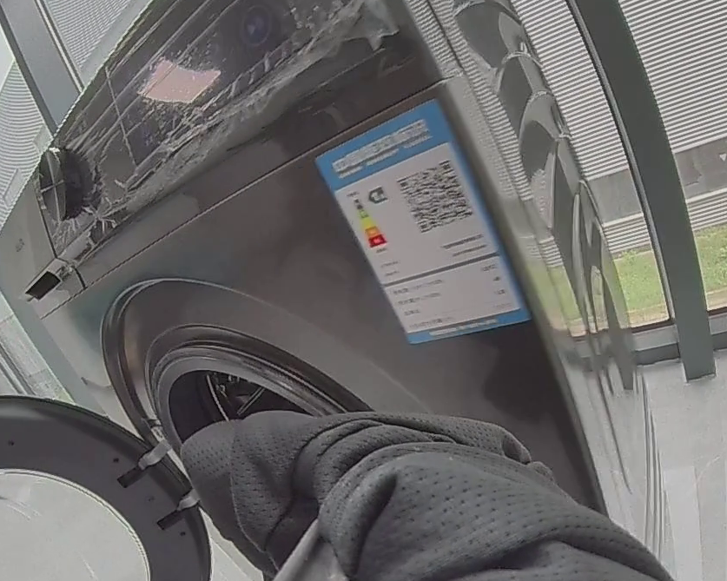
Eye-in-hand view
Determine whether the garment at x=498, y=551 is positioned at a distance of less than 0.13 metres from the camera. Yep
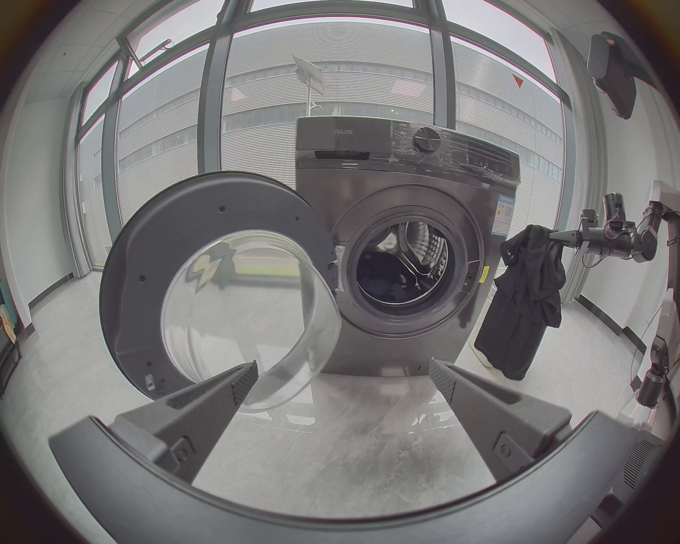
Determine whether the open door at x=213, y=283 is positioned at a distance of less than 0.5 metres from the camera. Yep
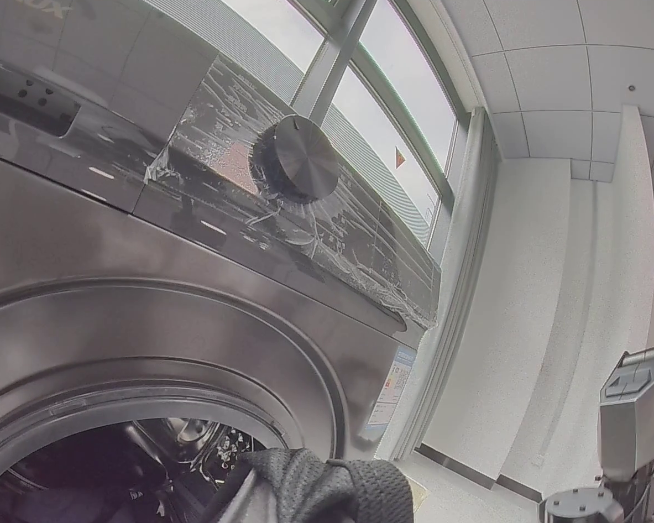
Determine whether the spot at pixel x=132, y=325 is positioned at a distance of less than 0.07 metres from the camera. Nope
